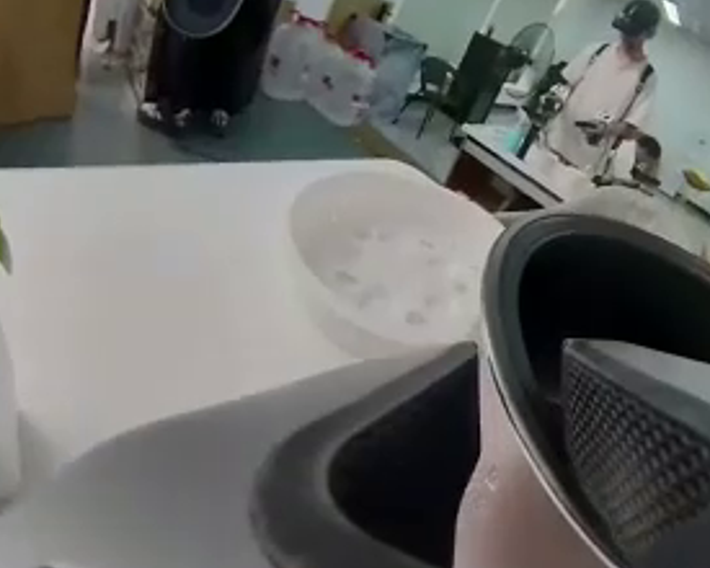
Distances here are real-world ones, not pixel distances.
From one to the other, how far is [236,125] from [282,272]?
77.13 inches

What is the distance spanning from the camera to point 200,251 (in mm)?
334

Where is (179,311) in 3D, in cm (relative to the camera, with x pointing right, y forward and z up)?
(-12.2, 29.4, -2.2)

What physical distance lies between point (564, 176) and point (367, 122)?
1.934m

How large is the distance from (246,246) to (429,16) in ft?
12.872

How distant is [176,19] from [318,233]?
146.2 centimetres

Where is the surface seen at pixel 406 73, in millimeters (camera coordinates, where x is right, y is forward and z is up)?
(364, 3223, 1874)

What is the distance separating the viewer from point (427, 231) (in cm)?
39.7

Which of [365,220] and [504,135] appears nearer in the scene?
[365,220]

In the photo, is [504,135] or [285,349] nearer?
[285,349]

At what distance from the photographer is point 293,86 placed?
2.381m

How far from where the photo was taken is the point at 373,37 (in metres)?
2.825

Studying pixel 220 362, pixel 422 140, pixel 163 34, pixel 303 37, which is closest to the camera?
pixel 220 362

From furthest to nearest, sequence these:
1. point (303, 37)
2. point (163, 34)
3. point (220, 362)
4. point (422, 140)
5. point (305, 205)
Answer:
point (422, 140) → point (303, 37) → point (163, 34) → point (305, 205) → point (220, 362)

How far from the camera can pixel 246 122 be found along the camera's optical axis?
2.104m

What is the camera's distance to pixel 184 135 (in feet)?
5.909

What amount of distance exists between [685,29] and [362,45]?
4254 mm

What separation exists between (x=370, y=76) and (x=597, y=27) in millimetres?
3331

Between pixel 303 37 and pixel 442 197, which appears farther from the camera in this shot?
pixel 303 37

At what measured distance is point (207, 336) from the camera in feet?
0.944

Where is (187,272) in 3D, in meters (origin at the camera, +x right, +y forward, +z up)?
(-0.127, 0.317, 0.004)

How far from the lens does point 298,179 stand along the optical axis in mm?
424

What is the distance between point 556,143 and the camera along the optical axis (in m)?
1.601
